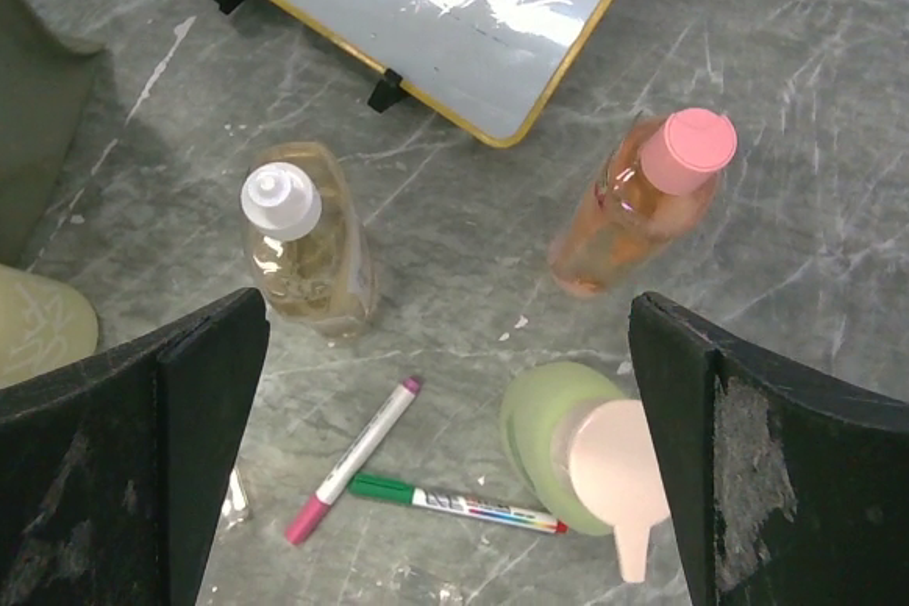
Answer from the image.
Input: 20 cm forward along the gripper axis — would that still leave it short of the pink cap seen at (x=694, y=146)? Return a boolean.
Output: false
Input: Operator check: the pink-capped marker seen at (x=377, y=427) left or right of TCP?
Output: left
Input: Is the green marker seen at (x=374, y=488) at a distance of less than 10 cm from the tips of the gripper fingers? Return a boolean.
Output: false
